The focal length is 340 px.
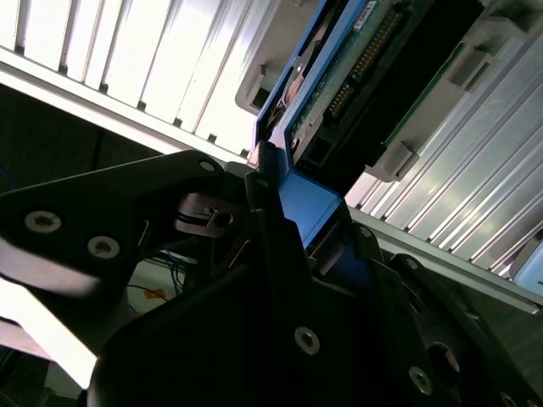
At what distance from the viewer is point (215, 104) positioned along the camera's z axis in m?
0.352

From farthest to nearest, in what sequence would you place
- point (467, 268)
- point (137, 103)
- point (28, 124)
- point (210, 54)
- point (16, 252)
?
point (28, 124)
point (467, 268)
point (137, 103)
point (210, 54)
point (16, 252)

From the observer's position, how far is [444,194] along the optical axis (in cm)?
41.5

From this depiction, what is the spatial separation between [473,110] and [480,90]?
22 mm

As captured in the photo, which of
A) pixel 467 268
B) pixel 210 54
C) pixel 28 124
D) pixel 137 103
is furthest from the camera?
pixel 28 124

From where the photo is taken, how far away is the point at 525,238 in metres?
0.455

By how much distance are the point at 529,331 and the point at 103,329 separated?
2407 mm

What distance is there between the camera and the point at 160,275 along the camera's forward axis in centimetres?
139.0

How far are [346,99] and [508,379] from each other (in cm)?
9.6

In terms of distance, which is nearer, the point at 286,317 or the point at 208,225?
the point at 286,317

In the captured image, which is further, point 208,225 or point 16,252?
point 208,225

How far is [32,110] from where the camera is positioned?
117.5cm

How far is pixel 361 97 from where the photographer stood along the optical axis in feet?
0.385

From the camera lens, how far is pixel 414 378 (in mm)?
68

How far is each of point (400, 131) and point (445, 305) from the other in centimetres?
29.3

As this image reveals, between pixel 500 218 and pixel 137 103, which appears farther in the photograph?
pixel 500 218

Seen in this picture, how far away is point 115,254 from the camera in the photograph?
0.069m

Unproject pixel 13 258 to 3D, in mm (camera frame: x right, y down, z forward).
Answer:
(-48, 11, 62)

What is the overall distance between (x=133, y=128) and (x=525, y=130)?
434 mm

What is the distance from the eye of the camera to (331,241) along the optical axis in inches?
5.18

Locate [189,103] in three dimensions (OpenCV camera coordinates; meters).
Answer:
(-0.085, -0.103, 0.351)

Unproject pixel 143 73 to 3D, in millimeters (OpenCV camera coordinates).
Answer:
(-127, -129, 333)

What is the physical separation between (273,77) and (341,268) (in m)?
0.259
